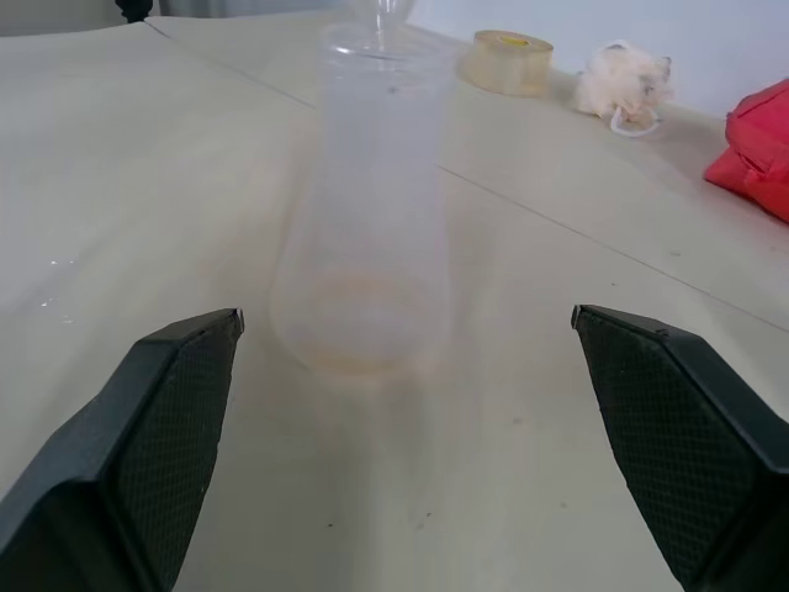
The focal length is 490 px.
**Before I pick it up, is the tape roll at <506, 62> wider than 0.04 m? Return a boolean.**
True

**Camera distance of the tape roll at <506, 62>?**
56.5 cm from the camera.

